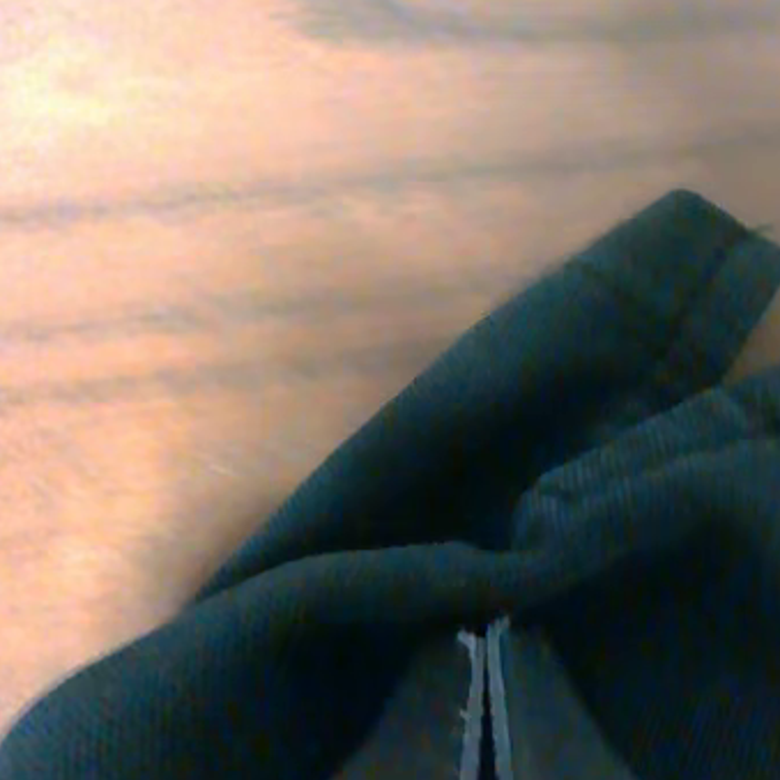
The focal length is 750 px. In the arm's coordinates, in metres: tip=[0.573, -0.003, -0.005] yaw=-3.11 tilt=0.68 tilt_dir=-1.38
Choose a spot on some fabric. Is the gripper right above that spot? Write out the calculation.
Fabric: pixel (615, 548)
Going straight down, the gripper lands at: (487, 640)
Offset right in the image ≈ 0.017 m
Offset up in the image ≈ 0.011 m
Image right, in the arm's axes = (cos(yaw), sin(yaw)) = (cos(-3.11), sin(-3.11)) = (-1.000, -0.032)
Image up, in the arm's axes = (-sin(yaw), cos(yaw)) = (0.032, -1.000)
Move = offset right · image right + offset up · image up = 0.017 · (-1.000, -0.032) + 0.011 · (0.032, -1.000) = (-0.017, -0.012) m
Goal = tip + move = (0.573, -0.003) + (-0.017, -0.012) = (0.556, -0.015) m
Length of the move = √((-0.017)² + (-0.012)²) = 0.021 m
Lined up (within 0.02 m)? 0.021 ≥ 0.02, so no
